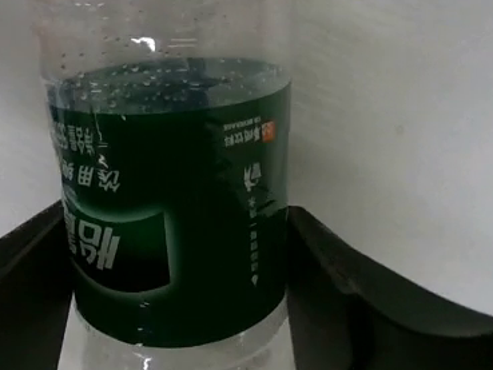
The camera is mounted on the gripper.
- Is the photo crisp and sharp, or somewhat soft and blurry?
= Somewhat soft and blurry
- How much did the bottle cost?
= Can't tell from the photo
- Estimate depth: the dark green label near (163, 221). (Unit: meters) Just the number.
= 0.110
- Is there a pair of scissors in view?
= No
